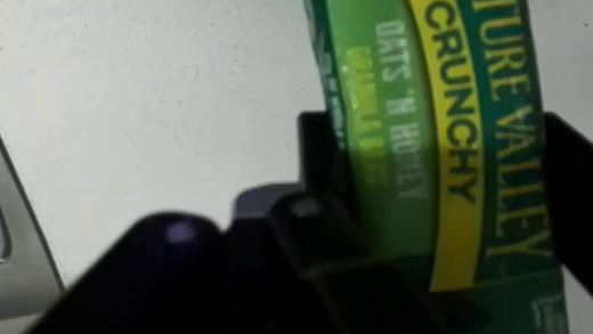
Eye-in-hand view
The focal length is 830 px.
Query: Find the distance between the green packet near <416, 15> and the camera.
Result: about 0.142 meters
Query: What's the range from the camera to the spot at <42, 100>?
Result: about 0.842 meters
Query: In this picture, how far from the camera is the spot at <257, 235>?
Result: about 0.129 meters
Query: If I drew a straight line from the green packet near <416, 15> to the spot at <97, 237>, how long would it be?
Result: about 0.847 meters
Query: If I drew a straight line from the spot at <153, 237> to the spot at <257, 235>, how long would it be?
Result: about 0.017 meters
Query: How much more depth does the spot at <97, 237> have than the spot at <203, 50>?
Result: about 0.133 meters
